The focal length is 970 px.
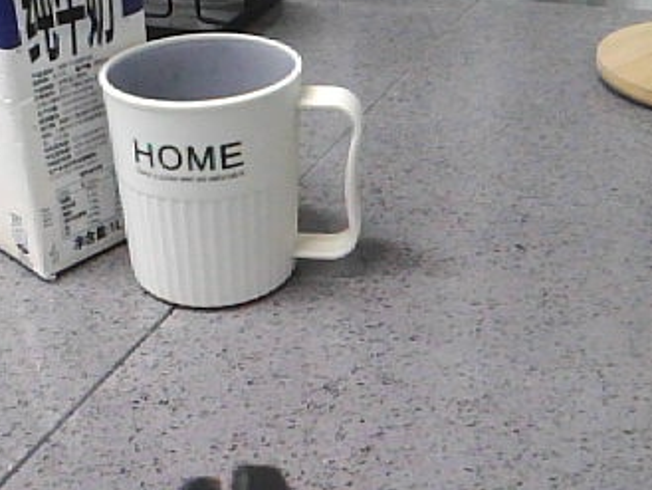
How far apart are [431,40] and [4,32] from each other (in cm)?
38.7

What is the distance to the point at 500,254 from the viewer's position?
454 mm

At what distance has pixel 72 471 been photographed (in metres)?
0.331

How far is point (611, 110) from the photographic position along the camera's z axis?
59.0 centimetres

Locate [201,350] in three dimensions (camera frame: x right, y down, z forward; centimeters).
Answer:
(-5.0, 4.3, 39.1)

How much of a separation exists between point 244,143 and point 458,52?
34.1cm

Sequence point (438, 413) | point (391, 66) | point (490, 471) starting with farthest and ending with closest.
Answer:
point (391, 66), point (438, 413), point (490, 471)

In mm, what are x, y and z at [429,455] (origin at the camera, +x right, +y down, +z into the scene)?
(35, 72, 340)

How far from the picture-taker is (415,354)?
0.389 meters

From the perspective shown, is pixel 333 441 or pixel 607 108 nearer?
pixel 333 441

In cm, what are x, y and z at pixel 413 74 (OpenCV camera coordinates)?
(5.5, -11.0, 64.7)

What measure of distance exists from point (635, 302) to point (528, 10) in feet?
1.262

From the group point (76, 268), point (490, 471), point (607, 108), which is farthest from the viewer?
point (607, 108)

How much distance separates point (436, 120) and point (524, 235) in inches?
5.36

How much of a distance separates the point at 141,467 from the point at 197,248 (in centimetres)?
9.9

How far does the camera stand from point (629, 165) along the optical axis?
529 mm

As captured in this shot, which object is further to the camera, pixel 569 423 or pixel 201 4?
pixel 201 4

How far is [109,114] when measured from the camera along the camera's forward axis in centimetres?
38.2

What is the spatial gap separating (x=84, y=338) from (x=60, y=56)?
117 millimetres

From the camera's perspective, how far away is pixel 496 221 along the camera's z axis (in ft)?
1.579

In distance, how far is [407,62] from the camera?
66.8 centimetres

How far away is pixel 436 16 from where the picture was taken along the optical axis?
748 millimetres

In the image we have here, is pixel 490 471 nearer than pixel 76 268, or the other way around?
pixel 490 471
